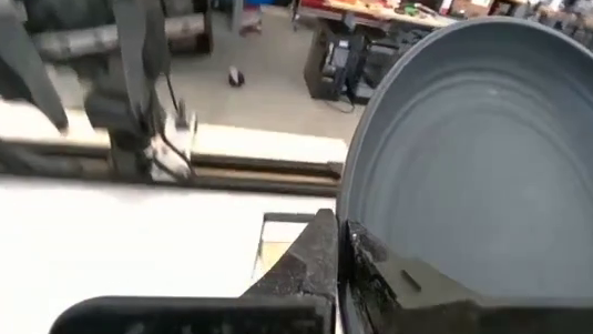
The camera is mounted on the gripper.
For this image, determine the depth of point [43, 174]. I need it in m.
Roughly 0.483 meters.

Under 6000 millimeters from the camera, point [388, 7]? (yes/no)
Yes

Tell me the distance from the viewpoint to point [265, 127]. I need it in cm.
About 228.4 centimeters from the camera.

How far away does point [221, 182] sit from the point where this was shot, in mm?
It's roughly 539 millimeters from the lens.

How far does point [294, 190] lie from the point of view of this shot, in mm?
Approximately 571 millimeters.

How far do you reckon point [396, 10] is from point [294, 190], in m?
~2.492 meters

